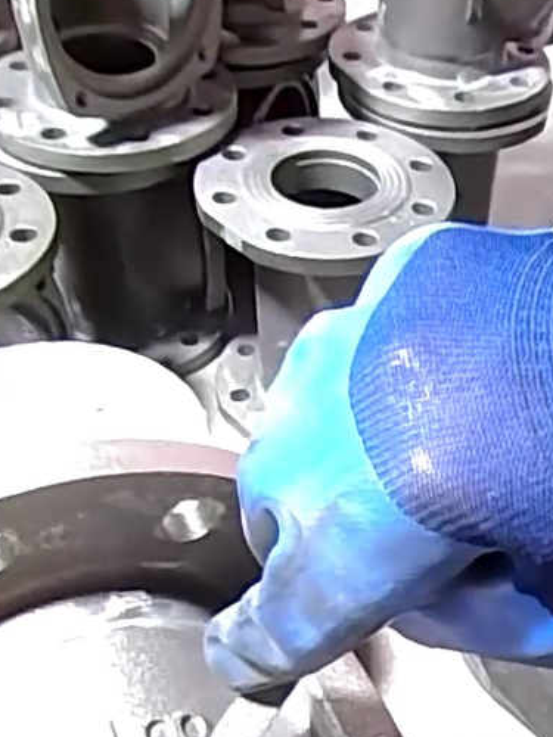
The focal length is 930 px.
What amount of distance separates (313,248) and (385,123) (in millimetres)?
193

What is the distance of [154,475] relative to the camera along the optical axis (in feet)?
0.916

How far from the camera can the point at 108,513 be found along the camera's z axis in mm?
282

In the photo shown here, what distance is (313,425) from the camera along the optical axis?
192mm

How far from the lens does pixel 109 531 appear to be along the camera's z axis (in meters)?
0.287

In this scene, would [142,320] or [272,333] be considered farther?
[142,320]

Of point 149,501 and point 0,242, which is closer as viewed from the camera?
point 149,501

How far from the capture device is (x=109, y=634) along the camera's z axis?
0.913ft

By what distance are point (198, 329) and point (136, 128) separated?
0.228 m

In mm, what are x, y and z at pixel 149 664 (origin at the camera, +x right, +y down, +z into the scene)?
(-37, 87, 273)

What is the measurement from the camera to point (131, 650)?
275mm

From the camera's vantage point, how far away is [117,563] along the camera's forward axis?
11.67 inches

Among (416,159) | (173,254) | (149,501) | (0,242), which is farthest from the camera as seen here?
(173,254)

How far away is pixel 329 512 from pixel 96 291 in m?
0.711

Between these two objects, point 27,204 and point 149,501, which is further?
point 27,204

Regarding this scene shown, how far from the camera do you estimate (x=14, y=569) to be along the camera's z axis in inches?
11.04

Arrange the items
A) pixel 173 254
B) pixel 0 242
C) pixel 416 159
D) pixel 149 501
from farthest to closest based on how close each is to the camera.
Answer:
pixel 173 254 → pixel 416 159 → pixel 0 242 → pixel 149 501

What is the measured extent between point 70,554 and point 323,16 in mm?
716

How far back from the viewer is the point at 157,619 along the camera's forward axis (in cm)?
29.0

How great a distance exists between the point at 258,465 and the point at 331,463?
0.078 ft

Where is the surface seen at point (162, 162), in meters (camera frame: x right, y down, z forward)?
(-0.082, -0.151, 0.729)

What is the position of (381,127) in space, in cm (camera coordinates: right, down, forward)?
(9.1, -20.2, 80.1)

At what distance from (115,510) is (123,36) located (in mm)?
591
